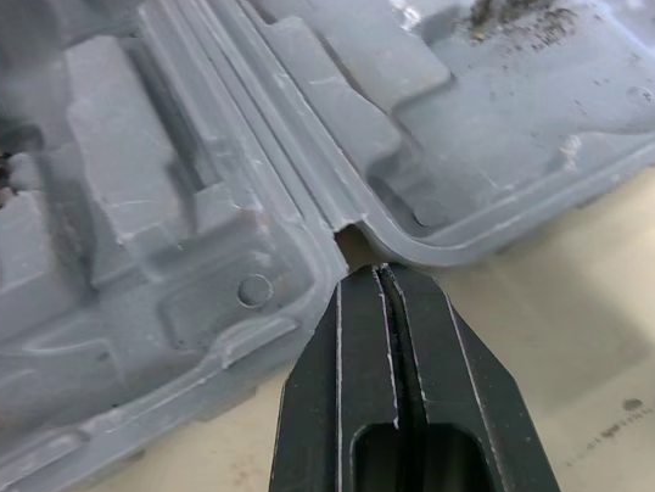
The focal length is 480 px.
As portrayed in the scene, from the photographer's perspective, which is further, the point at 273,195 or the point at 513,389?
the point at 273,195

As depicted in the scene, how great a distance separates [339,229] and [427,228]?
25 mm

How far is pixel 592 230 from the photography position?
11.9 centimetres

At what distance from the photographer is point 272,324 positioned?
0.307 ft

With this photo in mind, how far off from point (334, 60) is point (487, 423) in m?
0.111

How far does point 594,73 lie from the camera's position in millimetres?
136

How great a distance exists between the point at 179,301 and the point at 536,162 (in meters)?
0.095

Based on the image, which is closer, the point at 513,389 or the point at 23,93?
the point at 513,389

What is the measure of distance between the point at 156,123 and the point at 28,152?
0.035 metres

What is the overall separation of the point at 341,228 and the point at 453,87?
0.056 meters

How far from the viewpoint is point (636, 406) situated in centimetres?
10.4

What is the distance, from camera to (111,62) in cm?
13.0

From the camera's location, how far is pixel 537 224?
106 mm

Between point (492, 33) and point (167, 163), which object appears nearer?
point (167, 163)

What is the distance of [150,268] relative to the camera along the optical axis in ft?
0.360

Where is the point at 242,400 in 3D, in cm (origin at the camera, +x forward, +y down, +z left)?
(9.6, 3.1, 1.7)

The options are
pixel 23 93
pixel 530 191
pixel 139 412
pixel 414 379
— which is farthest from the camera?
pixel 23 93

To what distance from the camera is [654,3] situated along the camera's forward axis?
13.8 cm

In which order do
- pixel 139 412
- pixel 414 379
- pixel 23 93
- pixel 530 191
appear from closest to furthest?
pixel 414 379
pixel 139 412
pixel 530 191
pixel 23 93

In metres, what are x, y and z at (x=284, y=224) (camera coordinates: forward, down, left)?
(0.104, -0.005, 0.009)

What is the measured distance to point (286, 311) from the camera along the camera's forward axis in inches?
3.77

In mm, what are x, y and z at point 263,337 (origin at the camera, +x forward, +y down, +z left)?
(93, 18, 12)

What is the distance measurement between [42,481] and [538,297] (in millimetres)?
109
